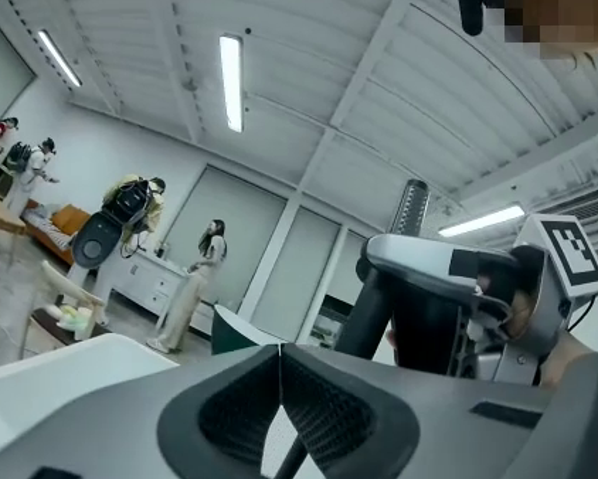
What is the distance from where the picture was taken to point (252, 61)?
173.5 cm

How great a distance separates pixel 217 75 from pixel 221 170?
168.8cm

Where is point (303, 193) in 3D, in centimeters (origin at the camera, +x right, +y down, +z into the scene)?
(9.1, -79.6, 365.2)

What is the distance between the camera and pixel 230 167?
3.50 metres

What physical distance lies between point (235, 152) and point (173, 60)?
5.667 ft

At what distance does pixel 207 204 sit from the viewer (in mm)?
3318

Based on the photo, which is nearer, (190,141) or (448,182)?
(448,182)

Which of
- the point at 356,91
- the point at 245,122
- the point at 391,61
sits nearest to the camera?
the point at 391,61

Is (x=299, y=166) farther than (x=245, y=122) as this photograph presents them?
Yes

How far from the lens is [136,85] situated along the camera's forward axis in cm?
237.9

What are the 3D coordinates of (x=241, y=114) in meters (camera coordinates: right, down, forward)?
(-0.605, -1.375, 2.082)

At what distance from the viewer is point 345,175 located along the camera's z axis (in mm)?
2975

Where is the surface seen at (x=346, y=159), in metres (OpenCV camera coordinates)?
(0.624, -1.035, 2.668)

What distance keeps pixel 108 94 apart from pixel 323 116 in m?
3.85

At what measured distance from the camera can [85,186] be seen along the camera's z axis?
2729 millimetres

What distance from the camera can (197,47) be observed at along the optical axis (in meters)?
1.65

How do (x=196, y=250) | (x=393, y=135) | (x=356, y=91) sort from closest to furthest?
(x=356, y=91) < (x=393, y=135) < (x=196, y=250)

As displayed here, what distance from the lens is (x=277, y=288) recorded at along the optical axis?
3.26 meters

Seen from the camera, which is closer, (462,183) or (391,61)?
(391,61)

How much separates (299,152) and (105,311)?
319.4cm

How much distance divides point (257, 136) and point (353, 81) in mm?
1762

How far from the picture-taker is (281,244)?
11.015 ft

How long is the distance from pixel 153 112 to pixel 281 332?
4373mm
